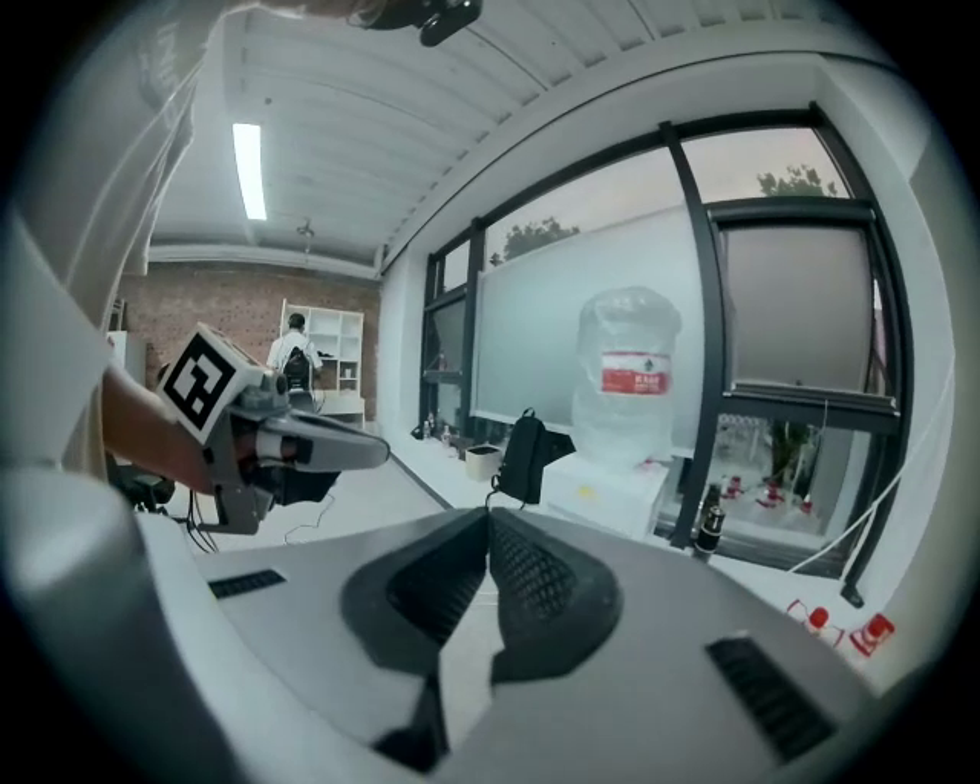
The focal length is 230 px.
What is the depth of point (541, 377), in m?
1.458
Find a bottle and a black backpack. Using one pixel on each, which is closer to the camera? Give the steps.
Bottle: at (628, 328), depth ≈ 47.9 cm
Black backpack: at (529, 447), depth ≈ 124.6 cm
Depths: 47.9 < 124.6
Closer: bottle
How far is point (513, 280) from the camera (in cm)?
161.1
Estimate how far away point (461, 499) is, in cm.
153.2
